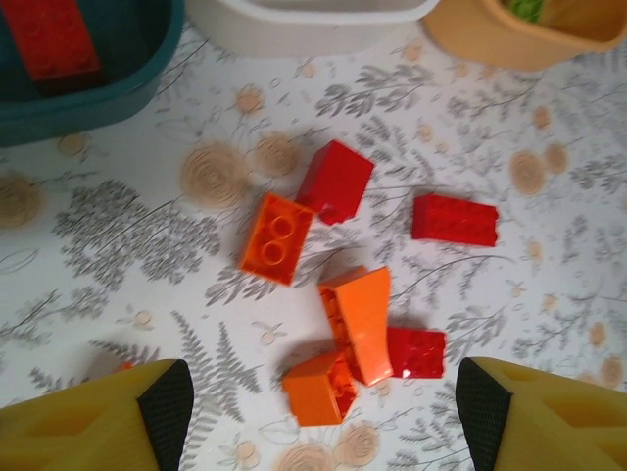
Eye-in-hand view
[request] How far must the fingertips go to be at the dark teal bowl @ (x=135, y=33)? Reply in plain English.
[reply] 22.1 cm in a straight line.
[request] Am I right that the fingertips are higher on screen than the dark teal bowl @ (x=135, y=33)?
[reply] No.
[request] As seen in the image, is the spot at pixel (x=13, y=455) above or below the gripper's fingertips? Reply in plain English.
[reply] In the image, the spot at pixel (x=13, y=455) is below the gripper's fingertips.
